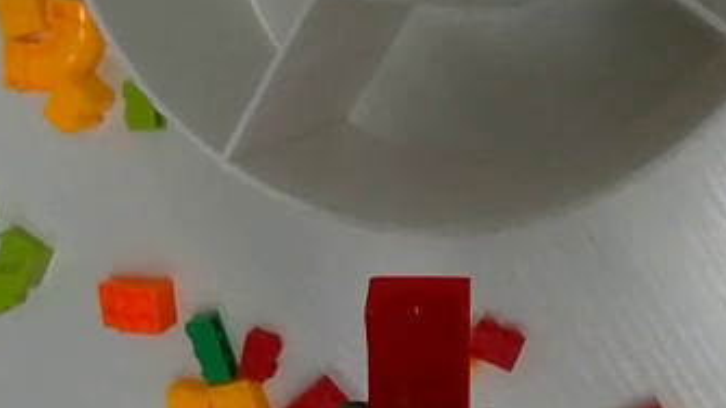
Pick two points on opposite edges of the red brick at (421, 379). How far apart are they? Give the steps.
True size ≈ 1.6 cm
Endpoints: (369, 379), (471, 379)
Apparent size = 471 − 369 = 102 px
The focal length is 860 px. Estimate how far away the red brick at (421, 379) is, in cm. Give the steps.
Depth = focal length × true size ÷ apparent size = 860 × 1.6 ÷ 102 = 13.5 cm
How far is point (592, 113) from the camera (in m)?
0.22
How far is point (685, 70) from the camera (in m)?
0.21
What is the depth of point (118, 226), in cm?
28.9
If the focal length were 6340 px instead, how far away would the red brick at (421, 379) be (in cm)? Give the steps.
Depth = focal length × true size ÷ apparent size = 6340 × 1.6 ÷ 102 = 99.5 cm
